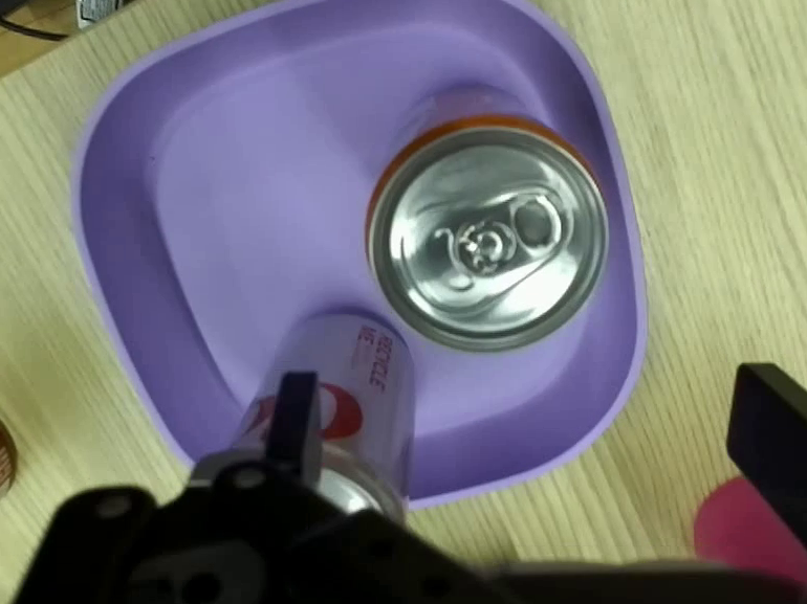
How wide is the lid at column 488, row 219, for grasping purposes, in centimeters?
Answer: 5.3 cm
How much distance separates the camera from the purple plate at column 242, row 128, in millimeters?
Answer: The depth is 273 mm.
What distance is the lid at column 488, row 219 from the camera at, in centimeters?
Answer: It's 17.2 cm away.
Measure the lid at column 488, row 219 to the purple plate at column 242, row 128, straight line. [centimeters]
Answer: That's roughly 13.3 cm.
